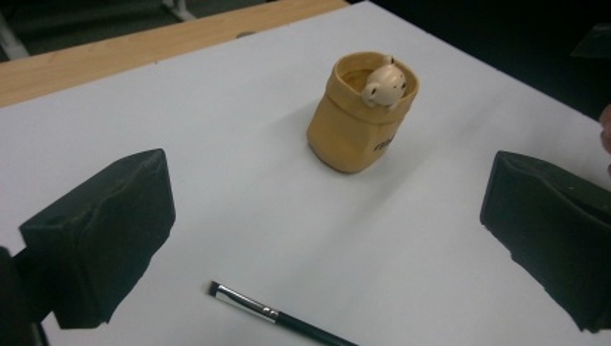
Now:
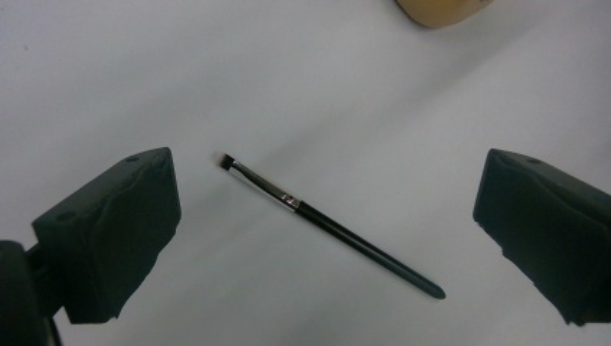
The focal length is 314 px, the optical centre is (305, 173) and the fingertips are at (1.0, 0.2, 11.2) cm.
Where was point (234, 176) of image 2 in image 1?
[220, 300]
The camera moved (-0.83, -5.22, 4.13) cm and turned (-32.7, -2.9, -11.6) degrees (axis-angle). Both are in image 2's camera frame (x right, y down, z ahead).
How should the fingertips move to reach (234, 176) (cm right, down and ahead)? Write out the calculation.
Match in image 1: (220, 300)
Lens distortion: small
Corrected for the turn = (220, 300) rotated by (32.7, 2.9, 11.6) degrees = (236, 98)
Disparity in y = 98 - 176 = -78 px
Pixels from centre = 98 - 173 = -75 px
Depth = (focal length * move down - pixels from centre * move ahead) / disparity = (314 * (-5.22) - (-75) * 4.13) / (-78) = (-1639.08 - (-309.75)) / (-78) = -1329.33 / (-78) = 17.0 cm
Right of the camera = (x - centre x) * depth / focal length = (234 - 305) * 17.0 / 314 = -3.8 cm
Down from the camera = (y - centre y) * depth / focal length = (176 - 173) * 17.0 / 314 = 0.2 cm
Offset = (right, down, depth) - fingertips = (-3.8, 0.2, 17.0) - (1.0, 0.2, 11.2) = (-4.8, 0.0, 5.8) cm
Would closing now pinch that exact spot? no
